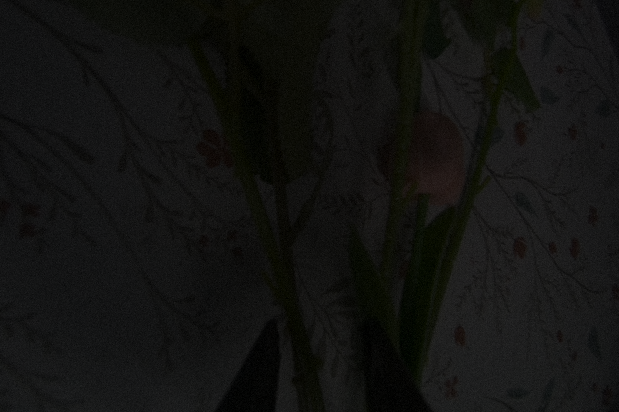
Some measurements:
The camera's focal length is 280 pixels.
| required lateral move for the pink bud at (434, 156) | Right. |
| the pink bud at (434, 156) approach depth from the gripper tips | 4.5 cm. |
